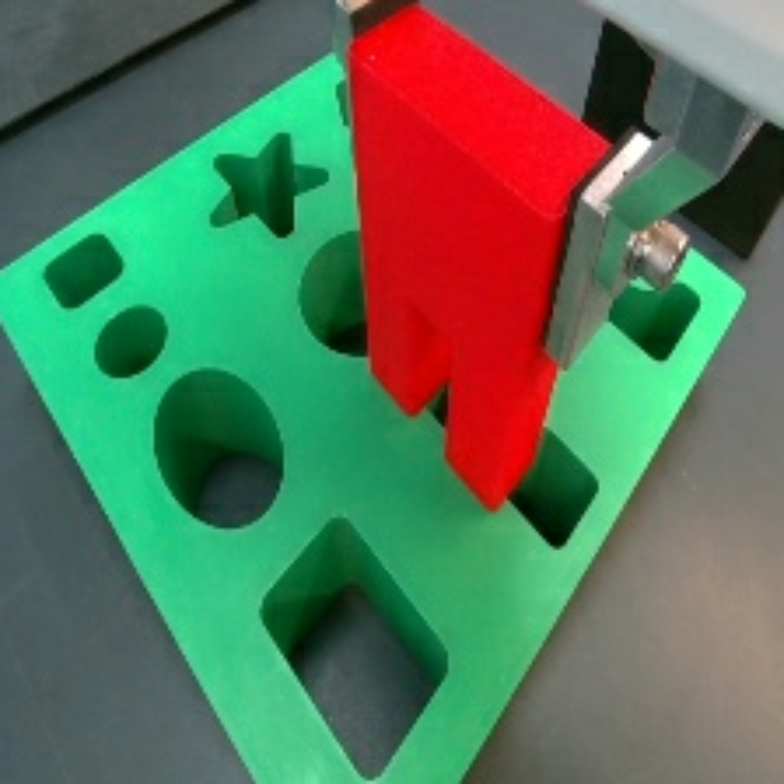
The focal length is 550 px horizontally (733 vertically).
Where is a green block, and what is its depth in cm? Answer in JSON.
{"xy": [183, 323], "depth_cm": 21.8}
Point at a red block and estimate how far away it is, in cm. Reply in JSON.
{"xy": [467, 176], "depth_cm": 11.8}
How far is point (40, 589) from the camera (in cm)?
21.6
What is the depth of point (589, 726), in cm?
20.2
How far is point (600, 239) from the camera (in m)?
0.105
